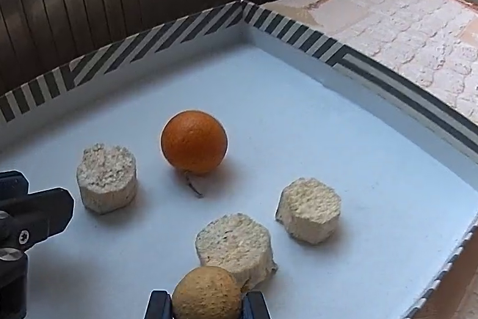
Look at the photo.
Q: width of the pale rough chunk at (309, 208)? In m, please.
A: I'd put it at 0.027m.
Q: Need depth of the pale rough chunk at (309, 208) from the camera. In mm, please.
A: It's roughly 159mm from the lens.
